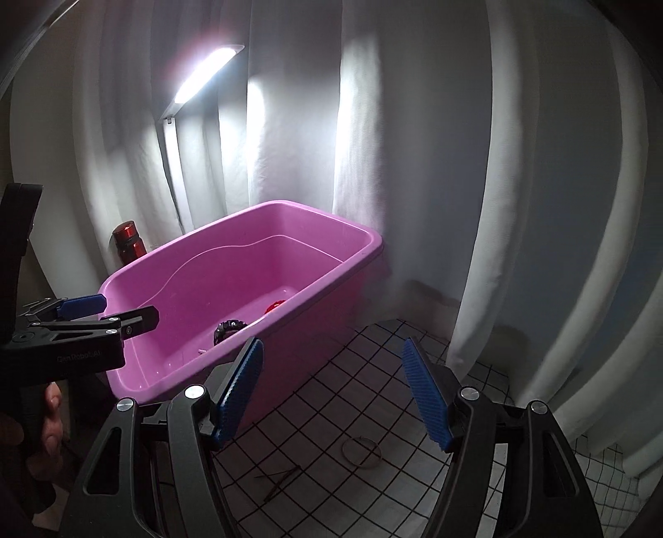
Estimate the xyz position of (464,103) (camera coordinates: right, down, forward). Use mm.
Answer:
(154, -211, 217)

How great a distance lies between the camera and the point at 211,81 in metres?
0.406

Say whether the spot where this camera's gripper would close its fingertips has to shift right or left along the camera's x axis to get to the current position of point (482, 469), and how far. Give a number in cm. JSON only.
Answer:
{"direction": "right", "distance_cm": 3.6}

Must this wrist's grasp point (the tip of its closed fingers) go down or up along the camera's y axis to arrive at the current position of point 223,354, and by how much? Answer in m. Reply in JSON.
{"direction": "down", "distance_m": 0.020}

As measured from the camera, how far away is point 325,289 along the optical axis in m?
0.247

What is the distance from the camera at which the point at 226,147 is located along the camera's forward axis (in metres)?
0.504

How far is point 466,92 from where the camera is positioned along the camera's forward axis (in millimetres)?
206

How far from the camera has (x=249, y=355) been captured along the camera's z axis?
0.327 feet

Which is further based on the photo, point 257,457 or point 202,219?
point 202,219

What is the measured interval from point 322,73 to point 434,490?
2.044ft

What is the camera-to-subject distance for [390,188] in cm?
30.1

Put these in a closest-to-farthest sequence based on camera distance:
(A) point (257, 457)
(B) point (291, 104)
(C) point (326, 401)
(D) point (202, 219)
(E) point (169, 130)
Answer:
1. (A) point (257, 457)
2. (C) point (326, 401)
3. (B) point (291, 104)
4. (E) point (169, 130)
5. (D) point (202, 219)

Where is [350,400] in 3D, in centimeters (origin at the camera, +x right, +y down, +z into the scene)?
(2.5, 17.0, 33.7)

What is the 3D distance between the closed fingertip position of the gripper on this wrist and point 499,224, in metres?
0.200

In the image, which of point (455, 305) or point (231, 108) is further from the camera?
point (231, 108)

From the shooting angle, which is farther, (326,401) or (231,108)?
(231,108)

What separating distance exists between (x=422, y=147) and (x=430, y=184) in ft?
0.179

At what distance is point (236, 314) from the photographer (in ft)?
1.523

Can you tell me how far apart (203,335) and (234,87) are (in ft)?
1.687

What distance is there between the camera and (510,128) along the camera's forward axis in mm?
154

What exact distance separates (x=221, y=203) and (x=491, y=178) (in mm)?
671

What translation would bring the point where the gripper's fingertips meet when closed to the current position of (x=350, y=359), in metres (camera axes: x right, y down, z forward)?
(0.027, 0.088, 0.266)

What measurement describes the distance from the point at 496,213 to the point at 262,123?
387 millimetres

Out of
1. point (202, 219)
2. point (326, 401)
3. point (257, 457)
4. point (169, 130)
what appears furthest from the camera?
point (202, 219)

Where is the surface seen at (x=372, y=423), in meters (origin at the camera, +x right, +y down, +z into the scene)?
(0.054, 0.193, 0.308)

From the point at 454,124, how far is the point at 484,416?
0.312 metres

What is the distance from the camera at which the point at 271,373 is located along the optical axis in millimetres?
270
